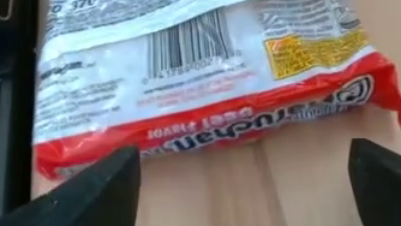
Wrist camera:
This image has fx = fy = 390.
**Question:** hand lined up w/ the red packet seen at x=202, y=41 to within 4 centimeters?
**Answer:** Yes.

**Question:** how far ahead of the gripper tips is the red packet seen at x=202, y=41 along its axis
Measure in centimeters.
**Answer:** 3.1 centimeters.

